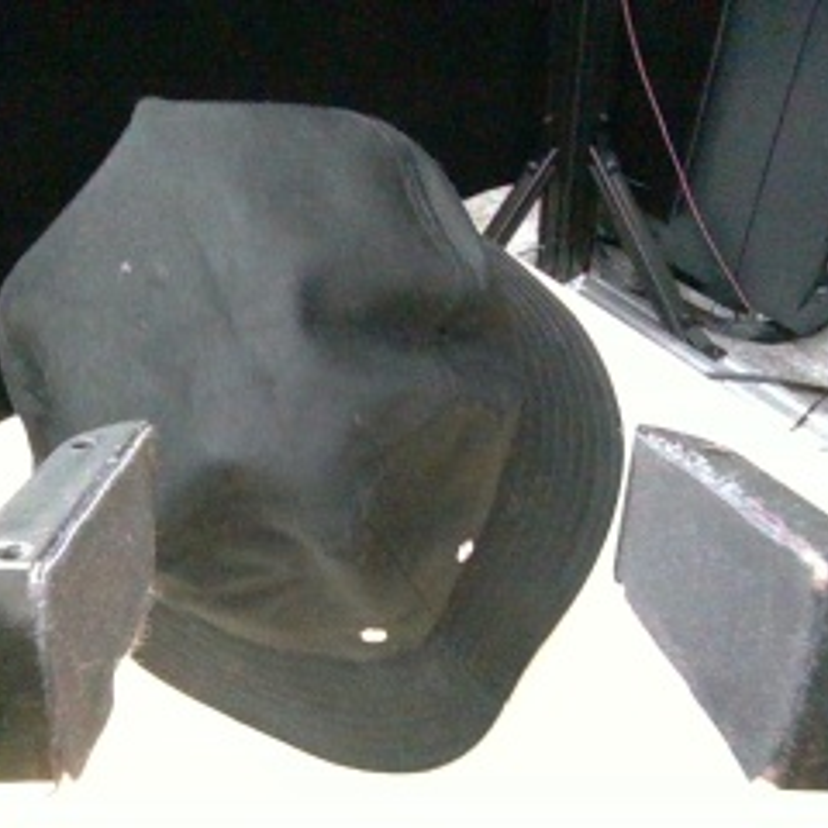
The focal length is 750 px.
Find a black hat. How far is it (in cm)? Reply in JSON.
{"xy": [308, 415], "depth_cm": 19.5}
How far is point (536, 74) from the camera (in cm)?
137.0
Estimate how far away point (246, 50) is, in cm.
109.7
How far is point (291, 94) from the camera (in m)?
1.174
